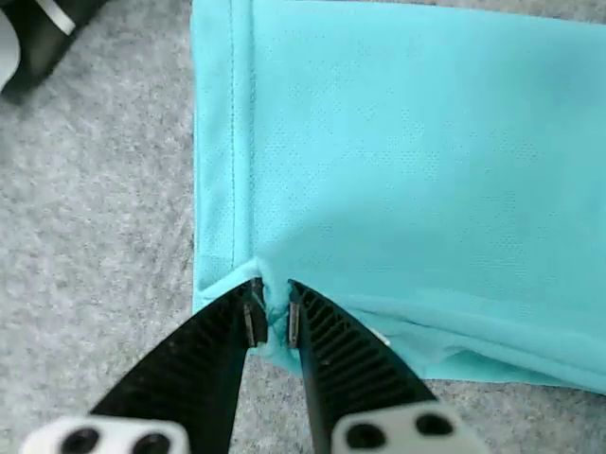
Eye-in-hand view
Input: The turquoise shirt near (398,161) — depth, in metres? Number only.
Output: 0.152
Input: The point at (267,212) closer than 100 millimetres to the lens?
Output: No
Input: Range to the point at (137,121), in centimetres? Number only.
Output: 15.8
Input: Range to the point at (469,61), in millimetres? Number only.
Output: 151
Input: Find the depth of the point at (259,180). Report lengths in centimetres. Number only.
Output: 15.2
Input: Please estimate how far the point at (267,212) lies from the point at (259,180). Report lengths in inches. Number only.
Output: 0.5
